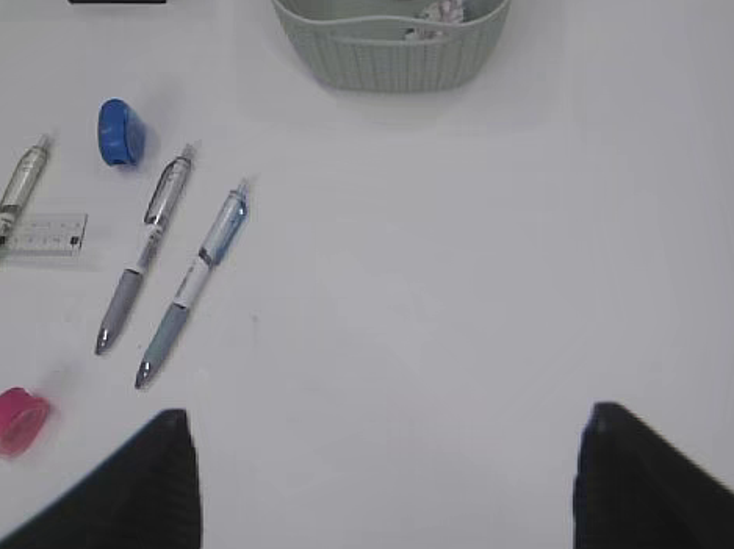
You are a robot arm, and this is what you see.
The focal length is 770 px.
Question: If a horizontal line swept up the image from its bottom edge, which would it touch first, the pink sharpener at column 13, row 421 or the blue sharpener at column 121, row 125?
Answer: the pink sharpener

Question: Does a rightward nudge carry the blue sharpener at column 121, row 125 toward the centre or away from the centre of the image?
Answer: toward the centre

